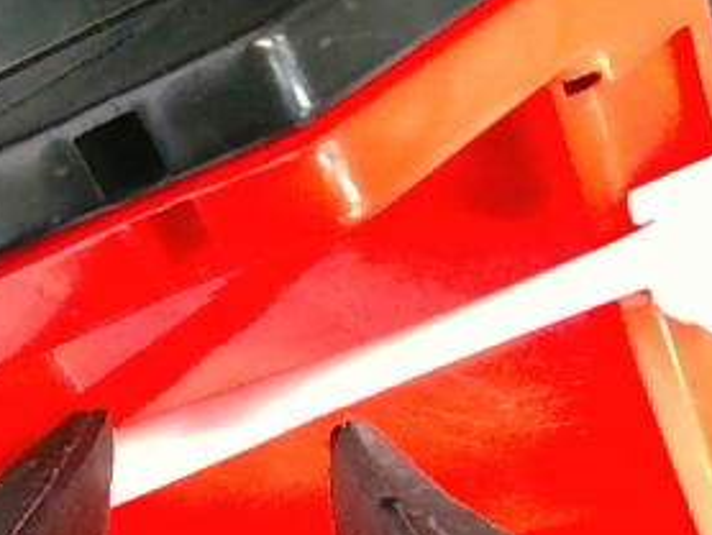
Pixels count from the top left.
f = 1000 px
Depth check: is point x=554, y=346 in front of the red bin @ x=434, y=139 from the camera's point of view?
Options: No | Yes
No
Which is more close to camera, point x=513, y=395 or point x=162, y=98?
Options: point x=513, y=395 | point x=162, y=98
point x=162, y=98
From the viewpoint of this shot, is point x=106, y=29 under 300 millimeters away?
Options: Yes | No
Yes
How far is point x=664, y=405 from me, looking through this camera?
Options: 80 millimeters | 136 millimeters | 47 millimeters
136 millimeters
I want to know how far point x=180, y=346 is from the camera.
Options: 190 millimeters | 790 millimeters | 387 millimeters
190 millimeters
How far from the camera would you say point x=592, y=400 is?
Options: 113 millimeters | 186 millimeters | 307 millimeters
186 millimeters
